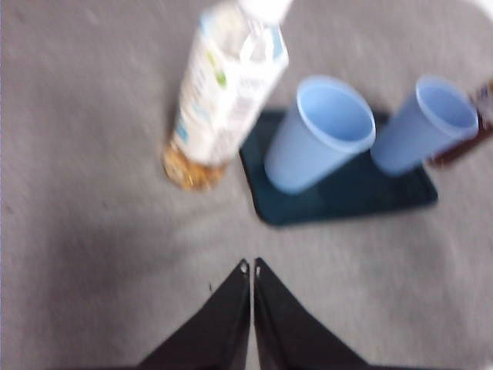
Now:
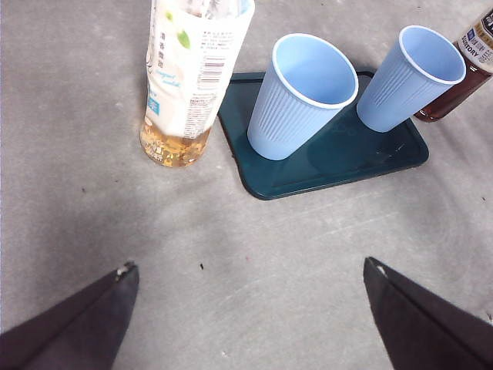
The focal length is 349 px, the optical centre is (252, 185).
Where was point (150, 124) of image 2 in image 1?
[176, 150]
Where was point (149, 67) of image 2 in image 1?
[183, 99]
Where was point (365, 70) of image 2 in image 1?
[382, 115]
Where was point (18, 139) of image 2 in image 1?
[50, 152]
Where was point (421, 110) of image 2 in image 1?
[433, 159]
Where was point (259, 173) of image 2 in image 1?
[272, 204]
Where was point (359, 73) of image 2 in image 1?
[376, 118]
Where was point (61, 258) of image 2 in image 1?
[77, 269]
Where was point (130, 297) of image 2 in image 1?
on the gripper
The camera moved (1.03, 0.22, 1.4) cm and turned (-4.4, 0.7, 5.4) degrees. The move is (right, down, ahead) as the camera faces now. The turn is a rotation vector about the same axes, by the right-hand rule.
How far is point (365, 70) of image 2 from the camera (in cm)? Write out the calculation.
Match in image 1: (382, 115)
Lens distortion: small
Without the rotation = (382, 115) rotated by (4.4, -0.7, -5.4) degrees = (371, 75)
Shift in x = 371 - 365 = 6 px, too small to triangulate
Depth by eye: about 52.7 cm
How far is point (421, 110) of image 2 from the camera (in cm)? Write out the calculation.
Match in image 1: (433, 159)
Lens distortion: small
Without the rotation = (433, 159) rotated by (4.4, -0.7, -5.4) degrees = (425, 115)
Shift in y = 115 - 110 = 5 px, too small to triangulate
Depth by eye: about 51.1 cm
